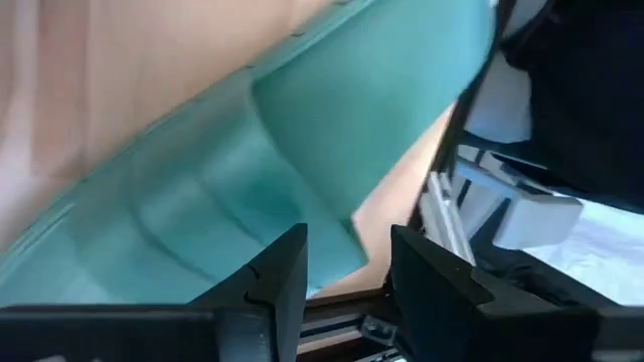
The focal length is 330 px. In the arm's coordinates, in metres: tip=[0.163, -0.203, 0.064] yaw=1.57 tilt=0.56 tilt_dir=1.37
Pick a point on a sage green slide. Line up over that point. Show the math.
Sage green slide: pixel (267, 157)
Spot straight below the gripper: (319, 209)
Error right in the image ~ -0.016 m
Error up in the image ~ 0.023 m
Image right, in the arm's axes = (cos(yaw), sin(yaw)) = (cos(1.57), sin(1.57)) = (0.001, 1.000)
Image up, in the arm's axes = (-sin(yaw), cos(yaw)) = (-1.000, 0.001)
Move = error right * image right + error up * image up = -0.016 * (0.001, 1.000) + 0.023 * (-1.000, 0.001) = (-0.023, -0.016) m
Target = tip + move = (0.163, -0.203) + (-0.023, -0.016) = (0.140, -0.219) m
Distance to move = sqrt((-0.023)**2 + (-0.016)**2) = 0.028 m
Lined up before moving (within 0.02 m)? 0.028 >= 0.02, so no
